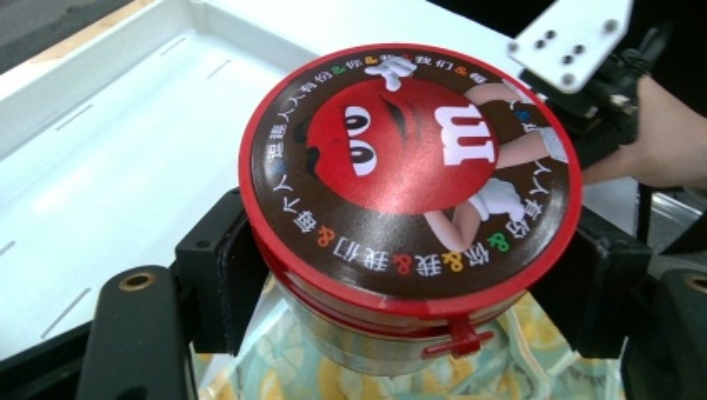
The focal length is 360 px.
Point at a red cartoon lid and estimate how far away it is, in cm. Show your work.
Location: (409, 190)
Edge pixels: (241, 159), (579, 200)
Size in pixels = √((579 − 241)² + (200 − 159)²) = 340 px
Physical size ≈ 6.6 cm
Depth = focal length × physical size ÷ size in pixels = 360 × 6.6 ÷ 340 = 7.0 cm
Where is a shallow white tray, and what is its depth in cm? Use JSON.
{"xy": [102, 140], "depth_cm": 29.3}
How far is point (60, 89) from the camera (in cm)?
28.8
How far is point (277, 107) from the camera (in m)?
0.078
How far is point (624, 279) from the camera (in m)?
0.071
